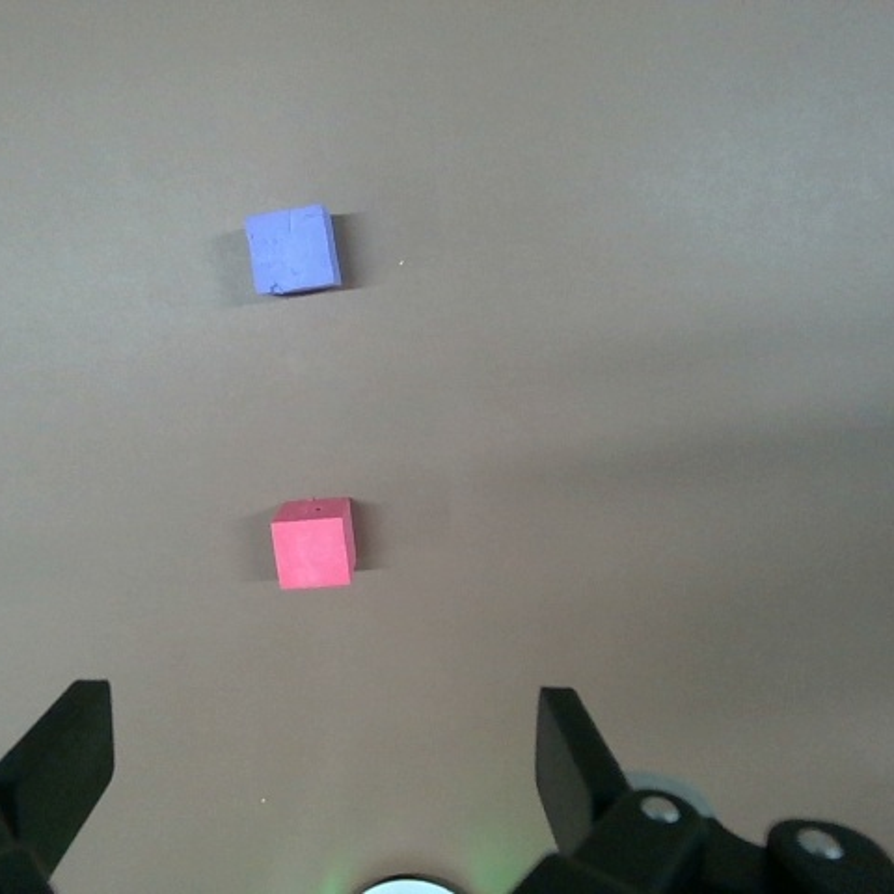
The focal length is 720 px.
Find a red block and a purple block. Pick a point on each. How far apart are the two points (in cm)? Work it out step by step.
Red block: at (313, 529), depth: about 59.2 cm
Purple block: at (293, 243), depth: about 54.6 cm
Difference across the image: about 22.2 cm
Depth difference = 59.2 - 54.6 = 4.6 cm
Total distance = sqrt(difference across the image^2 + depth difference^2) = sqrt(22.2^2 + 4.6^2) = 22.7 cm
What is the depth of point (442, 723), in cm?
68.5
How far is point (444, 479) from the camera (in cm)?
63.6
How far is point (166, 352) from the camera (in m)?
0.626
